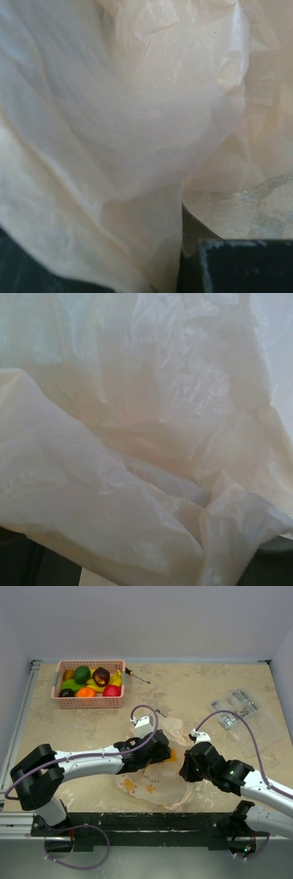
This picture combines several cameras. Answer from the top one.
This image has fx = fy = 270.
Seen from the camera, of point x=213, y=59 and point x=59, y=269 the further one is point x=213, y=59.
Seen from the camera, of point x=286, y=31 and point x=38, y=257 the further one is point x=286, y=31.
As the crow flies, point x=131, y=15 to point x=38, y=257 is 19 centimeters.
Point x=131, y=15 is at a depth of 19 centimeters.
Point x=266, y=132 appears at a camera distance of 19 centimeters.
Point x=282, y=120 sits 18 centimeters from the camera.
